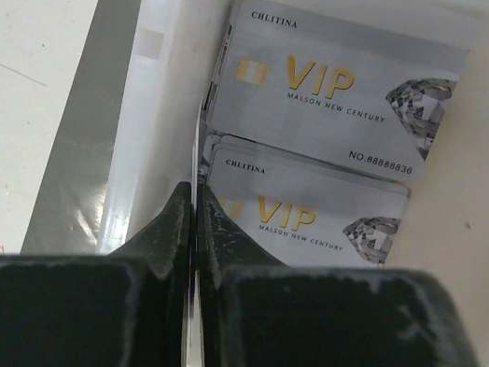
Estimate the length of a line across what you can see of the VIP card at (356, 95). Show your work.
Real size ≈ 8.7 cm
Opposite edges: (219, 58), (441, 118)
Size in pixels = √((441 − 219)² + (118 − 58)²) = 230 px
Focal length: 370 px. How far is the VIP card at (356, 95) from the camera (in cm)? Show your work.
Depth = focal length × real size ÷ size in pixels = 370 × 8.7 ÷ 230 = 14.0 cm
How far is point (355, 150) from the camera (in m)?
0.145
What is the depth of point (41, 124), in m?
0.180
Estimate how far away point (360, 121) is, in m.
0.142
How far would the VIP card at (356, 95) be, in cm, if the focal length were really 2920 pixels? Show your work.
Depth = focal length × real size ÷ size in pixels = 2920 × 8.7 ÷ 230 = 110.5 cm
